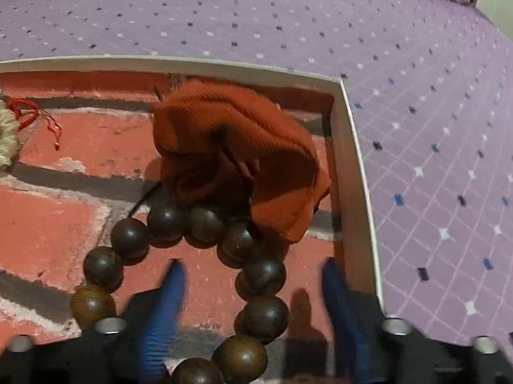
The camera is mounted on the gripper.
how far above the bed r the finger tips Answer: 0.015 m
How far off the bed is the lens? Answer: 0.137 m
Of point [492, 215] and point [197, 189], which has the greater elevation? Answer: Point [197, 189]
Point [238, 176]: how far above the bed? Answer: 0.030 m
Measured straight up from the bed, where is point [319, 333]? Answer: 0.000 m
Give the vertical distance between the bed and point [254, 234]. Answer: 0.018 m
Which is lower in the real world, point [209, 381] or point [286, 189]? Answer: Point [209, 381]
